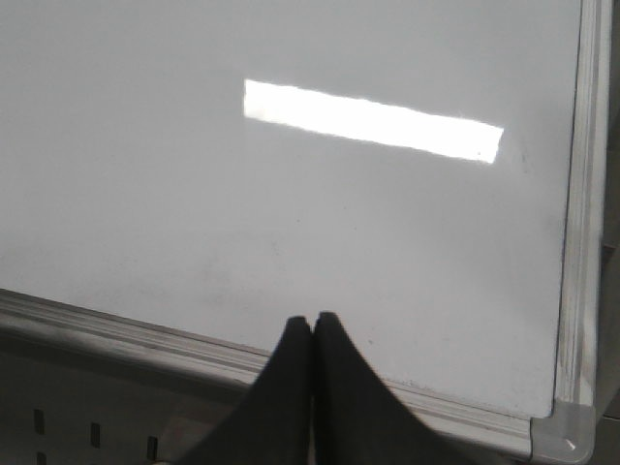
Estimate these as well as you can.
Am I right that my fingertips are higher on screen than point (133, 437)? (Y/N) Y
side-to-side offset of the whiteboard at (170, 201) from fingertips left by 77 millimeters
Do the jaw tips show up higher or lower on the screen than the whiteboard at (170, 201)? lower
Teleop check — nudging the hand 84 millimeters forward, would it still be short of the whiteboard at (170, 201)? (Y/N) Y
